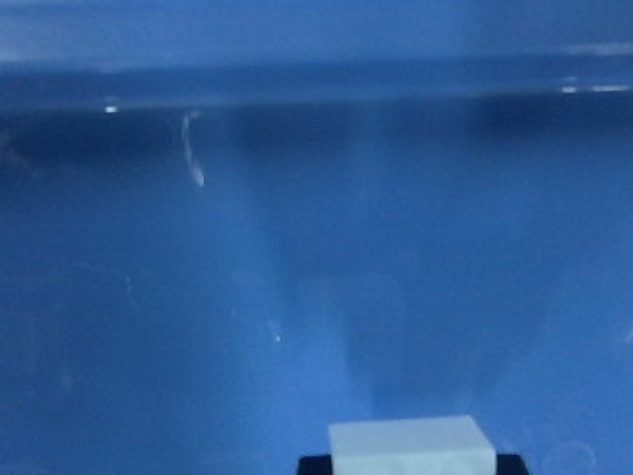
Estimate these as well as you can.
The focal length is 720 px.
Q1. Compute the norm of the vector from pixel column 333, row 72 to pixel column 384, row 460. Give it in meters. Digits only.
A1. 0.086

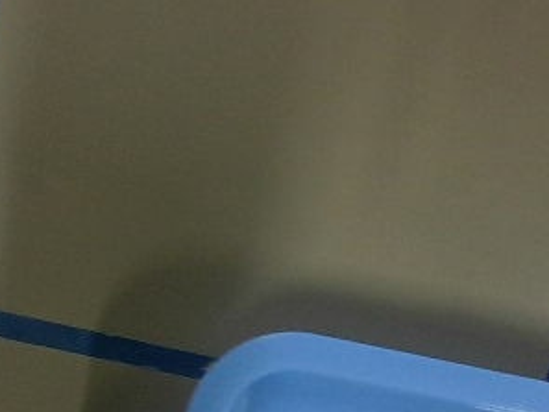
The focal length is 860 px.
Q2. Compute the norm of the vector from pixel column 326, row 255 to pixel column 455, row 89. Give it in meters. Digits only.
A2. 0.075

